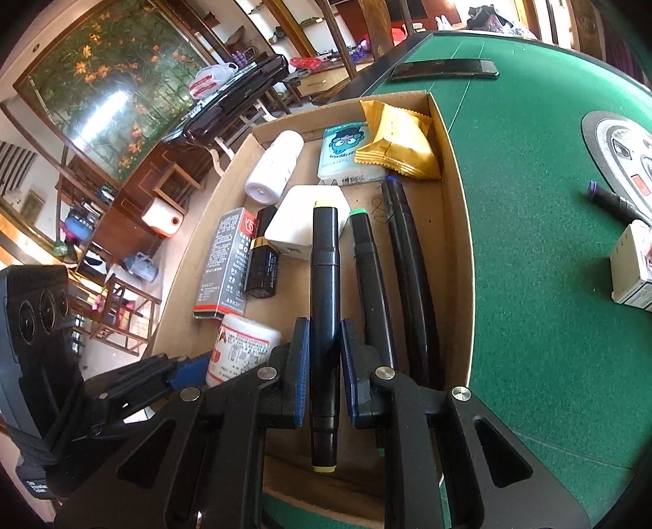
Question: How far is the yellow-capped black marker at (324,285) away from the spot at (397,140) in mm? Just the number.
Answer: 106

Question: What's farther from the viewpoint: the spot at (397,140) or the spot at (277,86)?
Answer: spot at (277,86)

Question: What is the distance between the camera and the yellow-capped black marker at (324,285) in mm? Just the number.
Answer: 120

